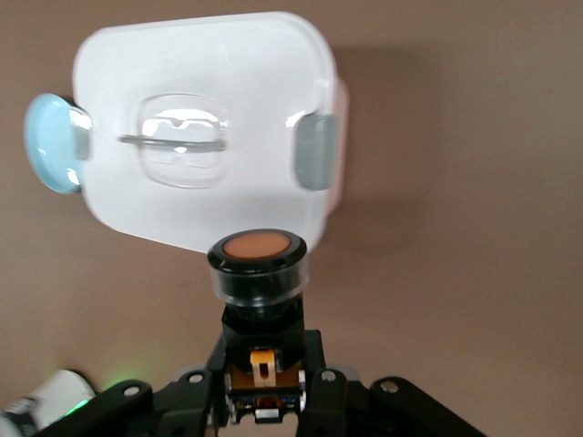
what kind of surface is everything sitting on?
it's a plain, smooth brown surface.
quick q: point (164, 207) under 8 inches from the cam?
Nope
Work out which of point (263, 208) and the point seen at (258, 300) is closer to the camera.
The point seen at (258, 300)
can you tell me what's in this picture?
a black robot gripper is in front of a white, rounded rectangular container lid with a light blue tab on one side and a grey one on the other, over a brown surface.
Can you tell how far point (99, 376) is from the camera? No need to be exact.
31 inches
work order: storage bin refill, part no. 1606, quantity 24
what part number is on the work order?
the part number is 1606.
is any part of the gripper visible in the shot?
yes, its black parts show at the bottom.
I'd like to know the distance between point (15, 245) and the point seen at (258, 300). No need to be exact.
39 inches
